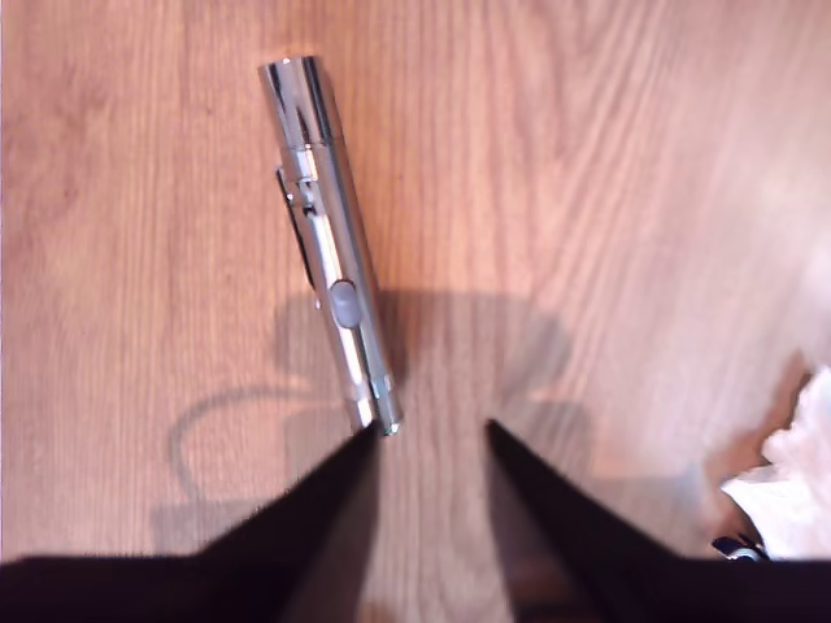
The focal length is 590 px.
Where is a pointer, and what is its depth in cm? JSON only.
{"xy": [327, 239], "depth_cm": 16.2}
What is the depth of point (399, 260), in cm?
18.5
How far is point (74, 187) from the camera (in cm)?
16.0
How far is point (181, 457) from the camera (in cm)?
18.7
